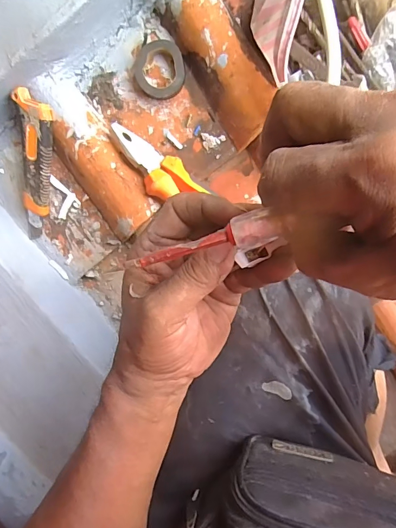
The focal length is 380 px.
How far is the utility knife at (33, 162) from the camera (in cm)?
42.7
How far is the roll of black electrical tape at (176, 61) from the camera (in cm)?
41.6
